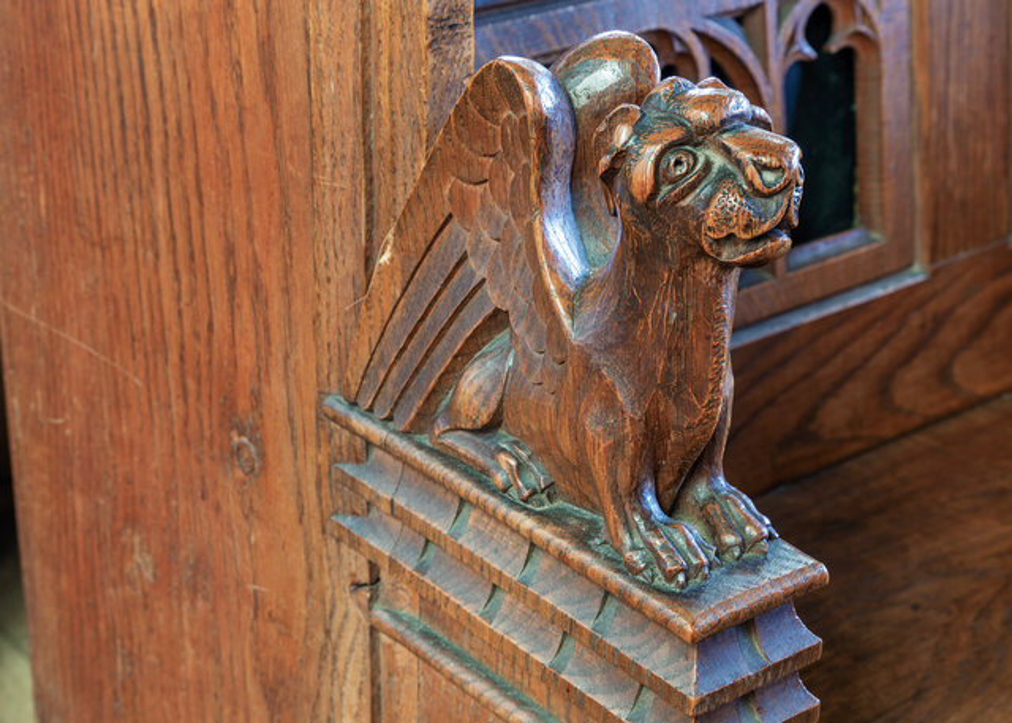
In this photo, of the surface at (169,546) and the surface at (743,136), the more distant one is the surface at (169,546).
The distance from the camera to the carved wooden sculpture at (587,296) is 91 centimetres.
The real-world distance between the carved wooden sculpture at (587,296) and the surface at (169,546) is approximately 41 centimetres.
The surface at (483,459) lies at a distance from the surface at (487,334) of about 6 centimetres.
